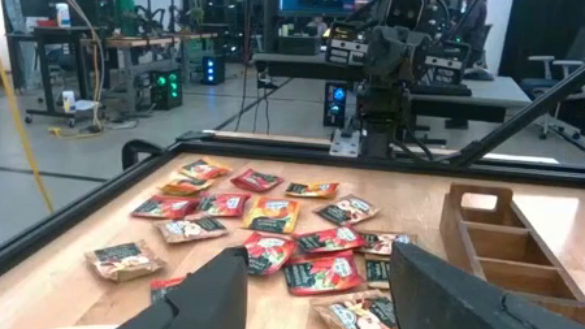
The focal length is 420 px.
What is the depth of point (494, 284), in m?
0.369
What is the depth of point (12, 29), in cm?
391.9
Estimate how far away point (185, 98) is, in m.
5.496
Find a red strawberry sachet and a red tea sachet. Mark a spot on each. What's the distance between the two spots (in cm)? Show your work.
Red strawberry sachet: at (338, 239), depth ≈ 47.8 cm
Red tea sachet: at (320, 275), depth ≈ 41.9 cm
Gap in the image plane ≈ 3.8 cm
Depth gap = 47.8 - 41.9 = 5.9 cm
Distance = √(gap in the image plane² + depth gap²) = √(3.8² + 5.9²) = 7.0 cm
